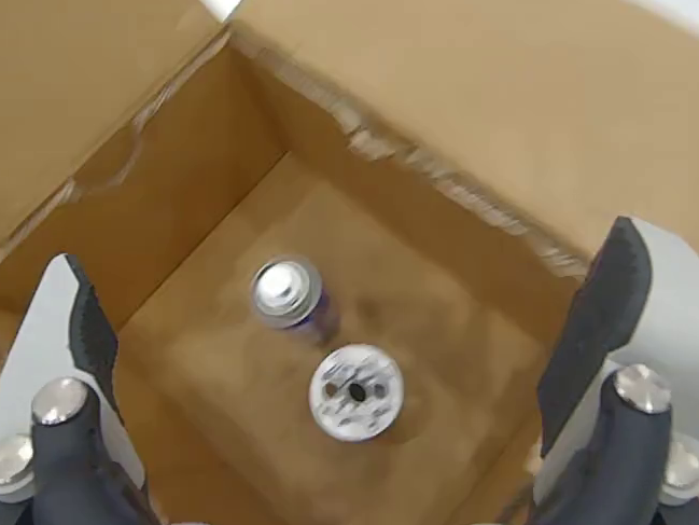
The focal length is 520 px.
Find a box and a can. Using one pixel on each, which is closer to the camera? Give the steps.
Box: at (418, 109), depth ≈ 27.8 cm
Can: at (289, 295), depth ≈ 30.8 cm
Comparison: 27.8 < 30.8
Closer: box
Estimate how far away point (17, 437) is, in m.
0.078
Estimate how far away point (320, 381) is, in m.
0.338
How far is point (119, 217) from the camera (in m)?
0.352
